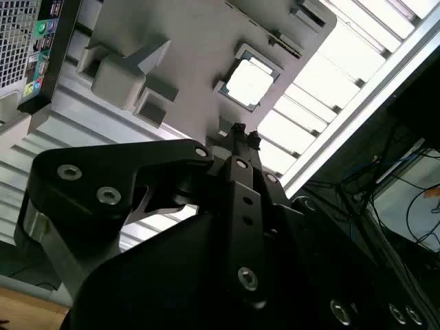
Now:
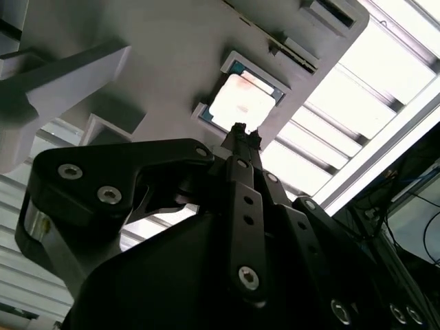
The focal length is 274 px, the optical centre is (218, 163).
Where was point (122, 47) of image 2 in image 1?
[164, 42]
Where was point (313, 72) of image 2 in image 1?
[299, 58]
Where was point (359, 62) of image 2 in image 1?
[332, 51]
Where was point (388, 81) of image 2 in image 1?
[353, 65]
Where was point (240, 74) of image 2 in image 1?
[248, 60]
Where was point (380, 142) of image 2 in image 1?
[349, 111]
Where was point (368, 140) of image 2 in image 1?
[341, 109]
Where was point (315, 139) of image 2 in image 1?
[302, 109]
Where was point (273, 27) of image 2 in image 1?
[272, 27]
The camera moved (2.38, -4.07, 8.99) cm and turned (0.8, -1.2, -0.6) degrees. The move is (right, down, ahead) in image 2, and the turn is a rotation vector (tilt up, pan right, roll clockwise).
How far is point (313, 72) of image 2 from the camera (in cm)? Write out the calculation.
In image 1: (299, 58)
Lens distortion: small
With the camera's turn undone = (299, 58) rotated by (-0.8, 1.2, 0.6) degrees = (306, 63)
Shift in y = 63 - 72 = -9 px, too small to triangulate
Estimated depth ≈ 19.4 cm
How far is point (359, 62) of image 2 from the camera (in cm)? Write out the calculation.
In image 1: (332, 51)
Lens distortion: small
With the camera's turn undone = (332, 51) rotated by (-0.8, 1.2, 0.6) degrees = (339, 56)
Shift in x = 339 - 359 = -20 px
Pixels from centre = 339 - 218 = 121 px
Depth = (focal length · move right - pixels from centre · move ahead) / shift = (274 · 2.38 - 121 · 8.99) / (-20) = (652.12 - 1087.79) / (-20) = -435.67 / (-20) = 21.8 cm
